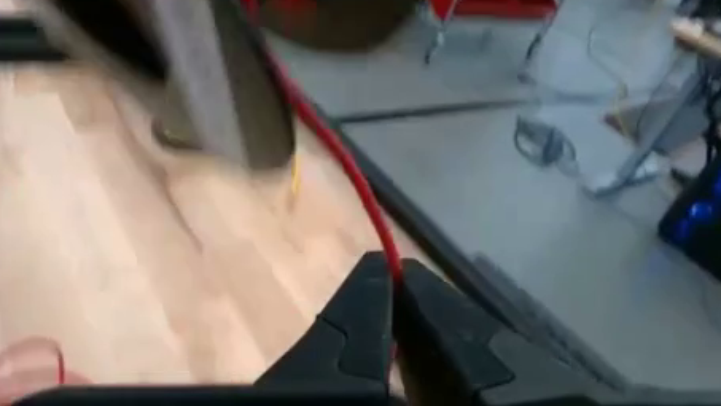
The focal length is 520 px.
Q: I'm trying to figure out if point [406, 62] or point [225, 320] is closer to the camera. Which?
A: Point [225, 320].
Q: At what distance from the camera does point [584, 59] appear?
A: 384.3 centimetres.
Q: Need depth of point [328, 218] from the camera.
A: 46.5 centimetres.
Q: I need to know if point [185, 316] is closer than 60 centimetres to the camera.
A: Yes.
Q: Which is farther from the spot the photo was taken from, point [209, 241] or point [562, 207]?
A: Point [562, 207].
